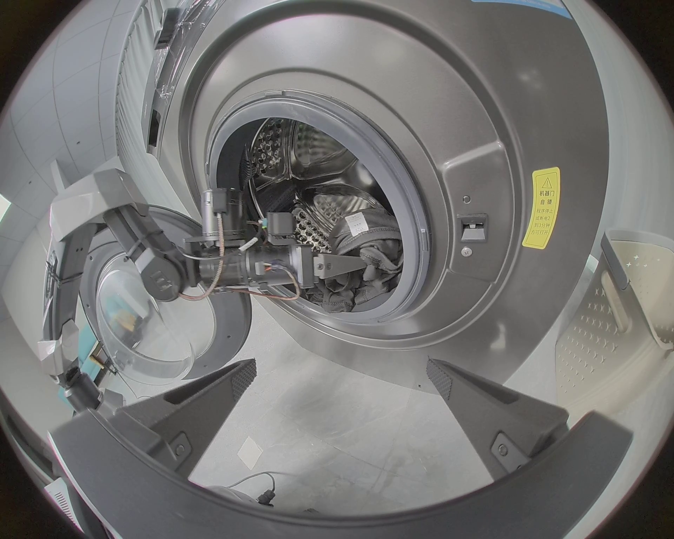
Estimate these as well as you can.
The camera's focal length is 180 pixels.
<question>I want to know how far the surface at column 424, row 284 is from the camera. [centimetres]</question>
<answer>Roughly 16.7 centimetres from the viewpoint.</answer>
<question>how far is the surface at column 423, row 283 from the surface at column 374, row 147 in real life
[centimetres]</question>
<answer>Straight line: 12.7 centimetres.</answer>
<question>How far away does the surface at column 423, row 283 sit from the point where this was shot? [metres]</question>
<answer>Depth: 0.167 metres.</answer>
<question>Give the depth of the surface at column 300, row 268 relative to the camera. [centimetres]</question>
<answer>Roughly 20.8 centimetres.</answer>
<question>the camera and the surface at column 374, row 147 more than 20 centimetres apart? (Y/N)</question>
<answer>N</answer>
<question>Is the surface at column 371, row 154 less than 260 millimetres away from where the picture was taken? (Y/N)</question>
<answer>Y</answer>
